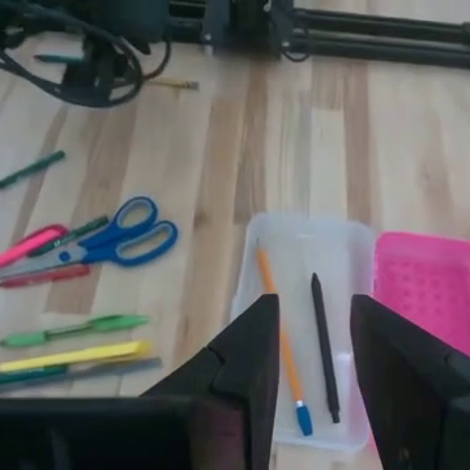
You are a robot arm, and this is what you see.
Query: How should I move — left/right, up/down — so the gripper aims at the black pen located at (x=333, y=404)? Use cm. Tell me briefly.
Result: Go 4.3 cm right and 22.5 cm down.
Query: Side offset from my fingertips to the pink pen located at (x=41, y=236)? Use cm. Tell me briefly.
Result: Roughly 25.7 cm left.
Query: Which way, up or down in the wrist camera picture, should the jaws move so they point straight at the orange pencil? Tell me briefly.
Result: Down from the camera's view.
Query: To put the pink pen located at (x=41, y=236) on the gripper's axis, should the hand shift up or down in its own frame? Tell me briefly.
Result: Move down.
